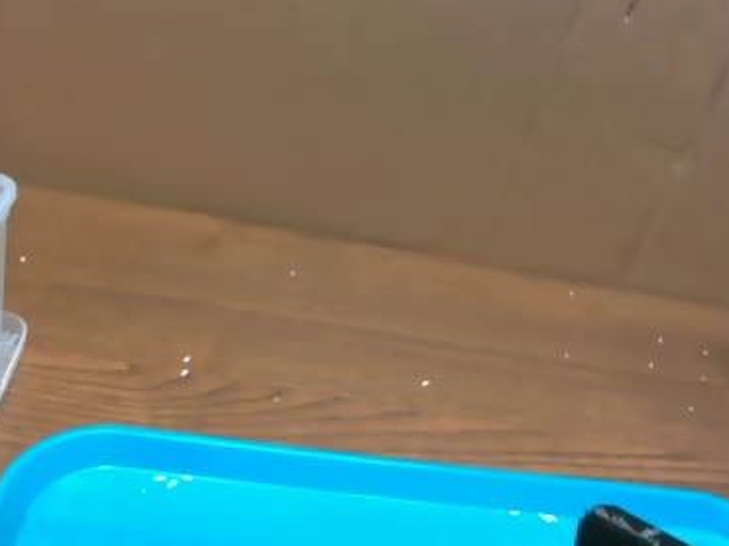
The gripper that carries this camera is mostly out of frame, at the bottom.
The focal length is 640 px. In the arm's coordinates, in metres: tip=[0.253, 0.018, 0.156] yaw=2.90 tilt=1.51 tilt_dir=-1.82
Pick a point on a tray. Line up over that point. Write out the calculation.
Tray: pixel (173, 545)
Spot straight below the gripper: below the image
Offset right in the image: about -0.015 m
Offset up in the image: about 0.129 m
Image right, in the arm's axes = (cos(yaw), sin(yaw)) = (cos(2.90), sin(2.90)) = (-0.971, 0.239)
Image up, in the arm's axes = (-sin(yaw), cos(yaw)) = (-0.239, -0.971)
Move = offset right * image right + offset up * image up = -0.015 * (-0.971, 0.239) + 0.129 * (-0.239, -0.971) = (-0.016, -0.129) m
Goal = tip + move = (0.253, 0.018) + (-0.016, -0.129) = (0.237, -0.111) m
Length of the move = sqrt((-0.016)^2 + (-0.129)^2) = 0.130 m
Already lined up (within 0.02 m)? 0.130 >= 0.02, so no
